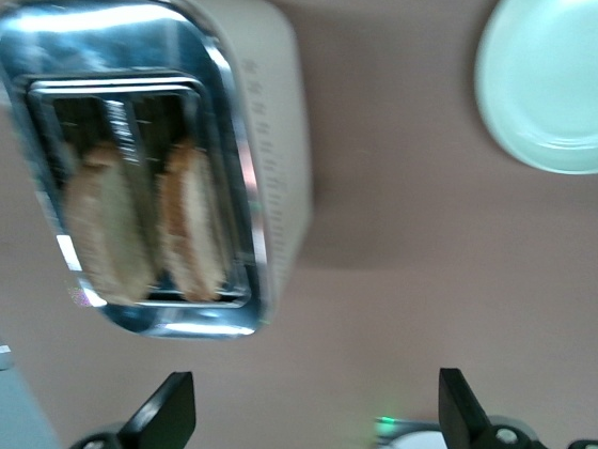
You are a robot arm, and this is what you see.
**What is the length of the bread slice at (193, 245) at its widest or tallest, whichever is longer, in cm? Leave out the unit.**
9.8

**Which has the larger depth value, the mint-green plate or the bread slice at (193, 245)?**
mint-green plate

